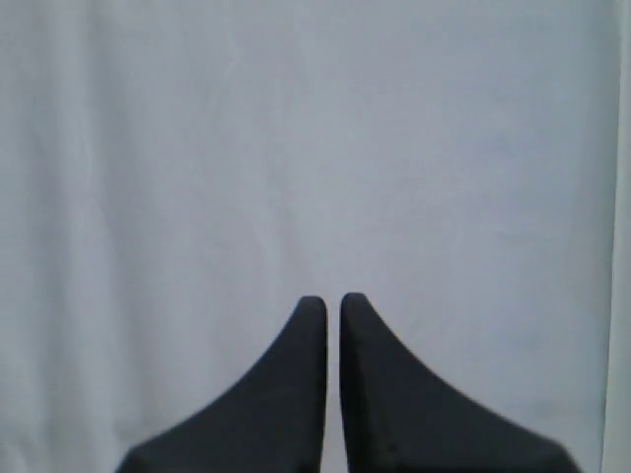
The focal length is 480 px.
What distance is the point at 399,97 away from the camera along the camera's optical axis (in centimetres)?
63.0

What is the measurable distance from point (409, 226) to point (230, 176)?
9.91 inches

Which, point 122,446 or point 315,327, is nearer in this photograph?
point 315,327

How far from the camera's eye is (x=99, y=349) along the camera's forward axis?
2.322ft

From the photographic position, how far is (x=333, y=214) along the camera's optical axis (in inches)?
25.92

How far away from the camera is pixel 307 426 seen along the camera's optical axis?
63mm

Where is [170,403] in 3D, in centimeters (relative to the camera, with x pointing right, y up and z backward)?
(-21.1, -27.3, -71.5)

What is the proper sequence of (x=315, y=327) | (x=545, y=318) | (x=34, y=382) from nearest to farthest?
(x=315, y=327) < (x=545, y=318) < (x=34, y=382)

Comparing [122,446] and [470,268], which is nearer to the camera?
[470,268]

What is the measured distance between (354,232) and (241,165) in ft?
0.585

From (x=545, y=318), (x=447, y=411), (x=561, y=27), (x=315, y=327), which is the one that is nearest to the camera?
(x=447, y=411)

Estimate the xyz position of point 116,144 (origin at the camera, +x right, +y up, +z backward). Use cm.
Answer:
(-26.7, 9.8, -66.1)

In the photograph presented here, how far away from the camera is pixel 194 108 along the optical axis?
647 mm

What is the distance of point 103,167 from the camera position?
667mm

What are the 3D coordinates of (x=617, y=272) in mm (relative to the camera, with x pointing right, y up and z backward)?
(397, -73, -642)

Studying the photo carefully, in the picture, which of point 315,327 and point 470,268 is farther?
point 470,268

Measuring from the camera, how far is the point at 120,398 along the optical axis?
71.8 cm

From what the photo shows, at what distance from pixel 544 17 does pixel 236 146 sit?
422 millimetres

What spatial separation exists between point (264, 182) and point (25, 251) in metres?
0.355

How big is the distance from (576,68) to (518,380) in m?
0.421

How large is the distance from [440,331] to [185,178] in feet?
1.339

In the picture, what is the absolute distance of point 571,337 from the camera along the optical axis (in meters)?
0.664

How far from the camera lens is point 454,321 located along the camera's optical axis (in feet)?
2.205
